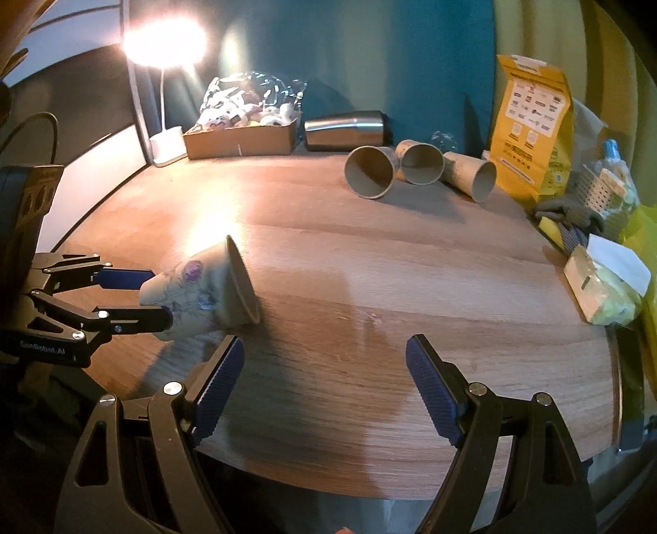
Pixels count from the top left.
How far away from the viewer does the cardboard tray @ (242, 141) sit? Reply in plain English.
I'd estimate 45.3 centimeters.
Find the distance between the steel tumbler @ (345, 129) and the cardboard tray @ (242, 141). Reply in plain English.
Roughly 20.8 centimeters.
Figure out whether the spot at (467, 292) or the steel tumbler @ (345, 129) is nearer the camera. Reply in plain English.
The spot at (467, 292) sits closer.
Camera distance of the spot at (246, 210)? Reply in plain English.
Estimated at 32.6 centimeters.
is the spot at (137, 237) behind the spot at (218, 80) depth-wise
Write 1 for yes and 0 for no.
0
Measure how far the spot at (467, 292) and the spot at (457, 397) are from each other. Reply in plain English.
It comes to 17.9 centimeters.
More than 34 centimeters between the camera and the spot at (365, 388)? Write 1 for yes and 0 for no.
0
